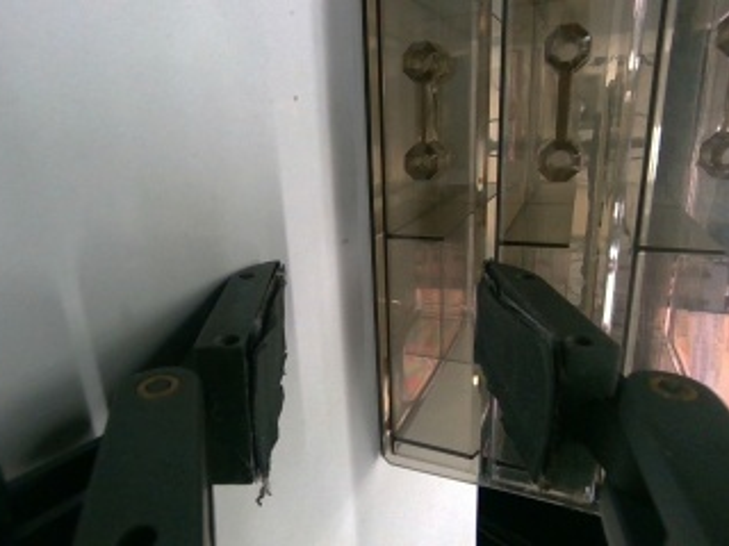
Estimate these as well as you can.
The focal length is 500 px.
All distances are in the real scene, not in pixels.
Input: Tell me the distance between the point at (274, 265) and the point at (659, 235). Reply in plain English.
Output: Straight-line distance, the point at (274, 265) to the point at (659, 235): 3.7 inches.
Input: how far apart the point at (313, 260) and the point at (130, 253)
Use a full sentence.
Output: The distance of the point at (313, 260) from the point at (130, 253) is about 2.2 inches.
Input: Is the gap between the camera and the point at (274, 265) smaller than 2 inches?
Output: no
Input: Distance of the point at (659, 235) from camera < 11 inches?
Output: yes
Input: Depth check: is the point at (684, 328) in front of the point at (219, 160) from the camera's point of view?
Output: no
Input: checking depth order, the point at (313, 260) or the point at (454, 376) nearer the camera? Use a full sentence.
Output: Of the point at (454, 376) and the point at (313, 260), the one nearer the lens is the point at (313, 260).
